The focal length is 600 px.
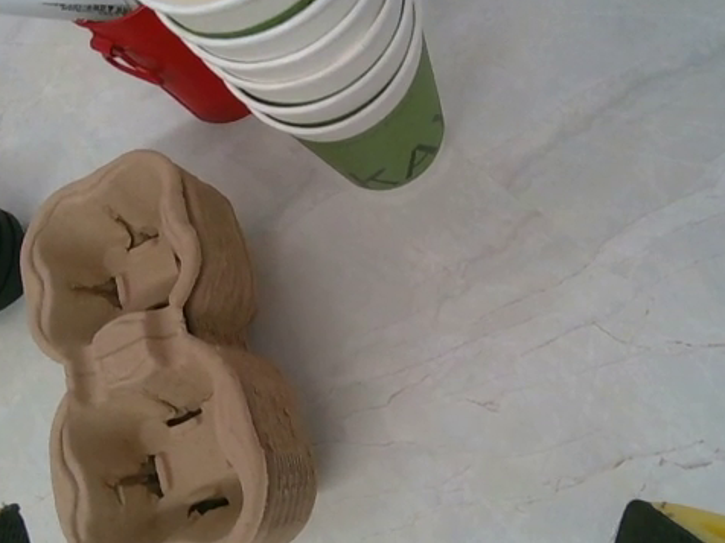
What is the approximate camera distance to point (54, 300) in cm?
29.8

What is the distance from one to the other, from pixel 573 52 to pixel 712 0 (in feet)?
0.219

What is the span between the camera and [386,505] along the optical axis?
313mm

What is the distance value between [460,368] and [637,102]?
165 millimetres

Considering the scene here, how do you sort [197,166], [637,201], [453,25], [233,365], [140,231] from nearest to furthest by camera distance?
[233,365]
[637,201]
[140,231]
[453,25]
[197,166]

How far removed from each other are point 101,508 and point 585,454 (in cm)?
23.0

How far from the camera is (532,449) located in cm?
29.8

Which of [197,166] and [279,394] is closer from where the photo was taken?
[279,394]

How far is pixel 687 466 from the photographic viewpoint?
10.85 inches

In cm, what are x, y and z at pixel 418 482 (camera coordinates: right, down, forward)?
(2.9, 11.1, 31.1)

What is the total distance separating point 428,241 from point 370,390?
0.090m

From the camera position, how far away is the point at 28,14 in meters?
0.288

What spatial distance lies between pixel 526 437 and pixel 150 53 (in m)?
0.289

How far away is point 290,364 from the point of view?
0.353 metres

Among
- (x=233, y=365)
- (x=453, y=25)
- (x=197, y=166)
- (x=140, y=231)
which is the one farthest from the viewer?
(x=197, y=166)

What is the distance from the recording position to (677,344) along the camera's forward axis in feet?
0.953

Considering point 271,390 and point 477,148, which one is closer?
point 271,390

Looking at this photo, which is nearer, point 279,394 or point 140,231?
point 279,394

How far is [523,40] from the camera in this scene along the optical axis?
1.170 feet

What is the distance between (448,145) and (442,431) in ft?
0.531

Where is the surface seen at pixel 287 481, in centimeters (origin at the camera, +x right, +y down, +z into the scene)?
(-3.3, 9.2, 25.5)

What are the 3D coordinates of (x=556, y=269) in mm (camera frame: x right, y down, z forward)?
(99, 0, 317)

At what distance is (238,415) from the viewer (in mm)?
246
